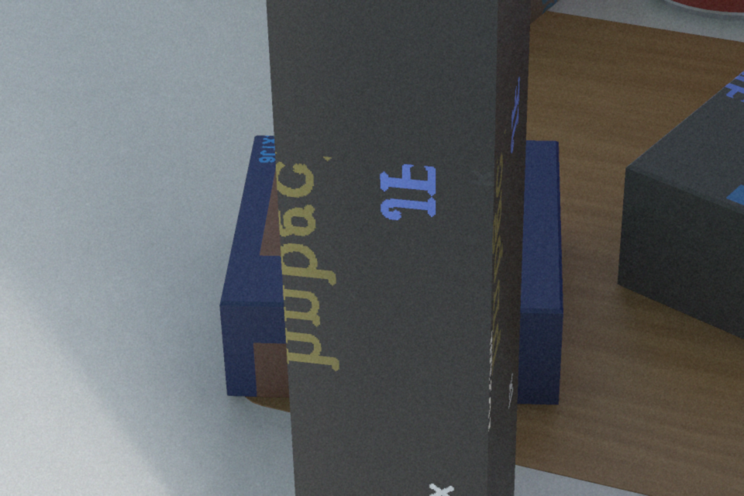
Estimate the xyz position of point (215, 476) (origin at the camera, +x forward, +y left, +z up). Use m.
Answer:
(0.437, 0.036, -0.052)

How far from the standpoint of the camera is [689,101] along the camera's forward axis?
0.562 metres

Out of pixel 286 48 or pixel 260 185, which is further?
pixel 260 185

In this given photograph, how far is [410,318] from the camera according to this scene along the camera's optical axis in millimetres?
329

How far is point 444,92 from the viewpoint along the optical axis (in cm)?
30.1

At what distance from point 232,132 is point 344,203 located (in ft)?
0.789

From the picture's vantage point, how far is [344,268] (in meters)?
0.325

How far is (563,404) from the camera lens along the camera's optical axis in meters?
0.455

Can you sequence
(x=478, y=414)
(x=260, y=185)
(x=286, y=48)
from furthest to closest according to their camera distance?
(x=260, y=185), (x=478, y=414), (x=286, y=48)

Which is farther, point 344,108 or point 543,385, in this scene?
point 543,385

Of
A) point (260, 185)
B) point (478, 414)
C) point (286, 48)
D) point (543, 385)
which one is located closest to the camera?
point (286, 48)

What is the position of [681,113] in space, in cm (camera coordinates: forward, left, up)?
(55.7, -9.0, 3.9)

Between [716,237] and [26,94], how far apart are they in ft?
0.727

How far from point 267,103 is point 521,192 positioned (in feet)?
0.723

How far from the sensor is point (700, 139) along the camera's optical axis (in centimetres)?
47.7

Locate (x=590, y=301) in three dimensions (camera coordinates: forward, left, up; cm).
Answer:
(48.6, -5.6, -1.3)

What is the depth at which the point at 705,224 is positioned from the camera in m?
0.461

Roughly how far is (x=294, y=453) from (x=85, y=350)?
5.31 inches

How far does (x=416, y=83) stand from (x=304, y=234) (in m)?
0.037

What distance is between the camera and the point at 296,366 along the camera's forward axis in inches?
13.41

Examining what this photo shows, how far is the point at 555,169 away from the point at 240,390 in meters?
0.098

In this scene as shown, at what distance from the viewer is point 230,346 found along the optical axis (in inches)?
17.68
